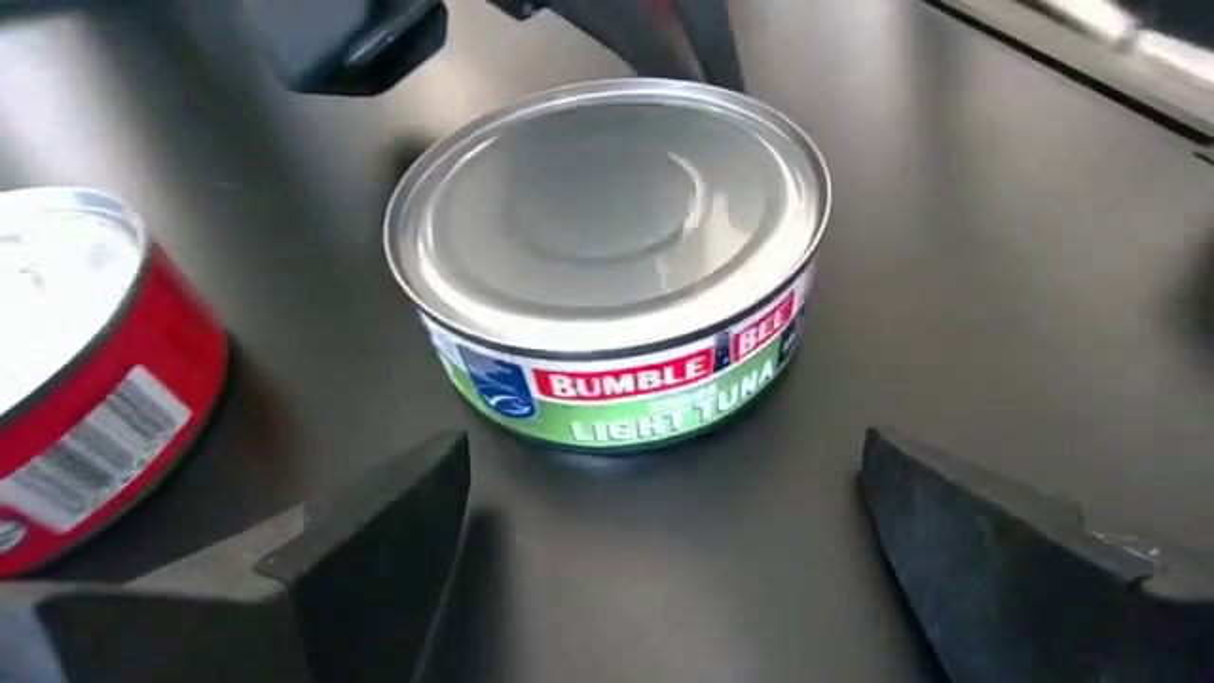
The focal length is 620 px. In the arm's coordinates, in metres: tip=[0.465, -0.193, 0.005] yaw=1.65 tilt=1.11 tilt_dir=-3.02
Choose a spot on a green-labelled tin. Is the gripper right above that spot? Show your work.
Green-labelled tin: at (611, 266)
Where the gripper would land: (668, 454)
Error right in the image ≈ -0.008 m
Error up in the image ≈ 0.020 m
Image right, in the arm's axes = (cos(yaw), sin(yaw)) = (cos(1.65), sin(1.65)) = (-0.079, 0.997)
Image up, in the arm's axes = (-sin(yaw), cos(yaw)) = (-0.997, -0.079)
Move = error right · image right + error up · image up = -0.008 · (-0.079, 0.997) + 0.020 · (-0.997, -0.079) = (-0.019, -0.010) m
Target = tip + move = (0.465, -0.193) + (-0.019, -0.010) = (0.446, -0.203) m
Length of the move = √((-0.019)² + (-0.010)²) = 0.021 m
Lined up (within 0.02 m)? 0.021 ≥ 0.02, so no
